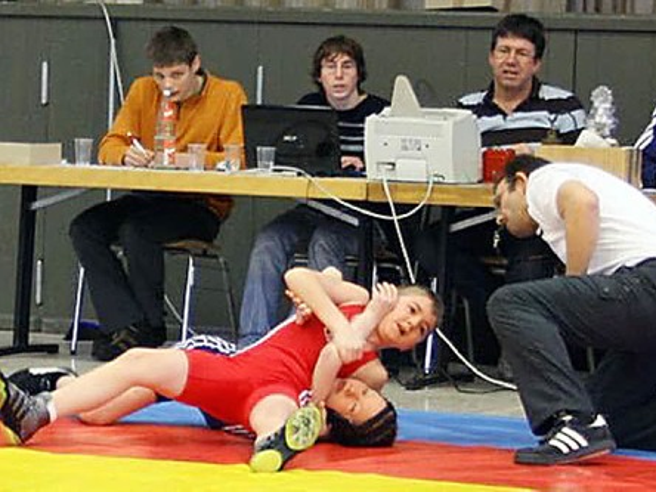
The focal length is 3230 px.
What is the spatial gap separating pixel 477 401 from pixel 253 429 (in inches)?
118

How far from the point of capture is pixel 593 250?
9629 mm

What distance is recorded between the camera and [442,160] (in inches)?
489

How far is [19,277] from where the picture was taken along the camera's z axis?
14.0 meters

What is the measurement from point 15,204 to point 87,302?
1.96ft

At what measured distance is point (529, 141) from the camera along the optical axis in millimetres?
13265

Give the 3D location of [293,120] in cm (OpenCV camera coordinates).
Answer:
(-14, -51, 1305)

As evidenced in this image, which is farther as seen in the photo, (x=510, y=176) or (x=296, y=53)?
(x=296, y=53)

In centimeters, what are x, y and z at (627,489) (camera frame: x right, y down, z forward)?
(81, 66, 869)

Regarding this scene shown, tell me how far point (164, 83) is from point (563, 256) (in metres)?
4.47

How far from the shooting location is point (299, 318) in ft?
31.7

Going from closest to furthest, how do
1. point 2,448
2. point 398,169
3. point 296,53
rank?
point 2,448
point 398,169
point 296,53

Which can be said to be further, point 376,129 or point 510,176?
point 376,129

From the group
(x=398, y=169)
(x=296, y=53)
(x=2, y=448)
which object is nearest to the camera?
(x=2, y=448)

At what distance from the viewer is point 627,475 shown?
9118 mm

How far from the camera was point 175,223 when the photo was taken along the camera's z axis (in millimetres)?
13744

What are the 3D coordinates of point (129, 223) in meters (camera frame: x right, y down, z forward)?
(-0.84, -0.09, 13.73)

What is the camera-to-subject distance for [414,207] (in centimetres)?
1318

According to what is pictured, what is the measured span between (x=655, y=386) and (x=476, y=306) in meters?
3.41

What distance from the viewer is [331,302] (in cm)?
955

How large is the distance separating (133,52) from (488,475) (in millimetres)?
6902

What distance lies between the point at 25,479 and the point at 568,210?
200 centimetres

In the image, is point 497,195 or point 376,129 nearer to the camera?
point 497,195
